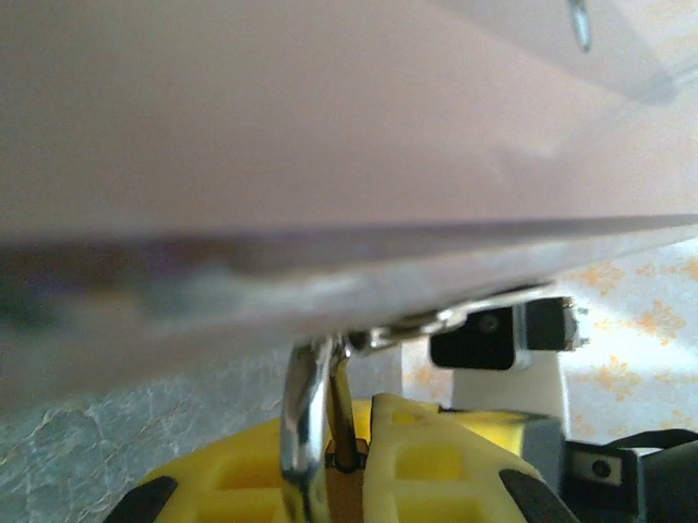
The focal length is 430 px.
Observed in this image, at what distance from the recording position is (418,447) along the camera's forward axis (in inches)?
2.80

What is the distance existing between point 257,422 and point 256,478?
193mm

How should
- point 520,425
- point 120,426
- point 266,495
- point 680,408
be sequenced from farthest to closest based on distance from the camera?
1. point 680,408
2. point 120,426
3. point 520,425
4. point 266,495

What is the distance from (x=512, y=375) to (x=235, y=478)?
0.500ft

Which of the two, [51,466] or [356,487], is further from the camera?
[51,466]

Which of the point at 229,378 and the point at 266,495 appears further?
the point at 229,378

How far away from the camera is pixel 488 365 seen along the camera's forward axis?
0.615 feet

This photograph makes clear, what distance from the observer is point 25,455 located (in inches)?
5.00

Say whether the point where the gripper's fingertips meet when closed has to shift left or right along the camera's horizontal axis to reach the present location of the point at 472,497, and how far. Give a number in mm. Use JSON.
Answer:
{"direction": "right", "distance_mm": 16}

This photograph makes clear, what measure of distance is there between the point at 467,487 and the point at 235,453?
0.036 m

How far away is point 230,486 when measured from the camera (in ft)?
0.207

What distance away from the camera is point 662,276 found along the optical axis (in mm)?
578

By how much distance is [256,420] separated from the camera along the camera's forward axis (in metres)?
0.247

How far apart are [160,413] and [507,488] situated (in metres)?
0.159

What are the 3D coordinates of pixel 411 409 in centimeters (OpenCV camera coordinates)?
(1.3, 2.9, 8.4)

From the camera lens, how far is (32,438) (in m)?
0.129

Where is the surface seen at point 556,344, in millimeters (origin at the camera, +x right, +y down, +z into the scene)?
(91, 35, 183)

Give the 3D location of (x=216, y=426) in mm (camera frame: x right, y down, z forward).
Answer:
(-63, 81, 212)

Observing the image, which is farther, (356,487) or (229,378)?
(229,378)

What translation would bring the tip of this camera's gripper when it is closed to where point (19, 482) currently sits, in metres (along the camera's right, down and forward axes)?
(-0.096, 0.030, 0.031)

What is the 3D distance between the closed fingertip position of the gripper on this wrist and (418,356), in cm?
58.5

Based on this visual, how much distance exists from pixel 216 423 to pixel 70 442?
0.079 meters

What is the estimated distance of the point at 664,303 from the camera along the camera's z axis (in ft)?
1.871

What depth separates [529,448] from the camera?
115 millimetres

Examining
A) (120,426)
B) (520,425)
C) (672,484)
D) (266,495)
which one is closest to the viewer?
(266,495)

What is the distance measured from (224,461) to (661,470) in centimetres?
21.2

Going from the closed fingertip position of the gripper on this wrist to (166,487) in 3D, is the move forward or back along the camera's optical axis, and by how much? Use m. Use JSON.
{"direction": "back", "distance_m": 0.034}
